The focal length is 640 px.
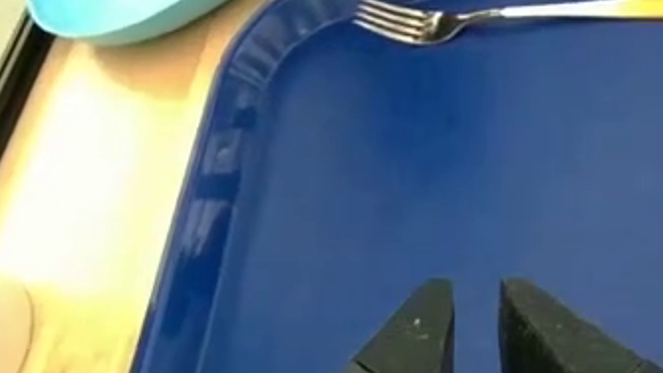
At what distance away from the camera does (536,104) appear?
27.8 cm

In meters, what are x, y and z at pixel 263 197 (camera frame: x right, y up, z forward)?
(-0.033, -0.006, 0.330)

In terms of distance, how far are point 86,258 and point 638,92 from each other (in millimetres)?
297

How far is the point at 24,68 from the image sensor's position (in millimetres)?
495

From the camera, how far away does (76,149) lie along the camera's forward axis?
43.2 centimetres

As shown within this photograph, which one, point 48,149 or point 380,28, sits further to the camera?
point 48,149

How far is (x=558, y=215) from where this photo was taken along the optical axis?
0.246 metres

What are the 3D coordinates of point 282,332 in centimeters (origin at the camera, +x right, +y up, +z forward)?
(-2.0, -6.4, 28.3)

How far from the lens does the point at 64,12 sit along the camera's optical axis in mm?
486

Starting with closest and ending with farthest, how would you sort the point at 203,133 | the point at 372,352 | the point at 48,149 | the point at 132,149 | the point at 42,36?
the point at 372,352 → the point at 203,133 → the point at 132,149 → the point at 48,149 → the point at 42,36

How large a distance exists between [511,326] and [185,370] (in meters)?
0.229

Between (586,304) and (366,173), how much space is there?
0.122 metres

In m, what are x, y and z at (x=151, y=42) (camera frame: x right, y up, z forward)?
(-0.119, 0.097, 0.455)

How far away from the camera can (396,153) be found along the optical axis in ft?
0.994

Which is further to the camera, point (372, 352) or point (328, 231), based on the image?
point (328, 231)

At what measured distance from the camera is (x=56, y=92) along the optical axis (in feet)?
1.572

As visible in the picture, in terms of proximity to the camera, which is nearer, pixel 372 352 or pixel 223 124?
pixel 372 352

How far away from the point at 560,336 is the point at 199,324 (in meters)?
0.246

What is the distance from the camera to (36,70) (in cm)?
50.3

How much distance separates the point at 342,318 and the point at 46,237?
8.47 inches

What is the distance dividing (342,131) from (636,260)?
0.157 meters

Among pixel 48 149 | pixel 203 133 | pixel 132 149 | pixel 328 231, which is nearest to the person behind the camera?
pixel 328 231

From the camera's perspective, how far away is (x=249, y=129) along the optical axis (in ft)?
1.163
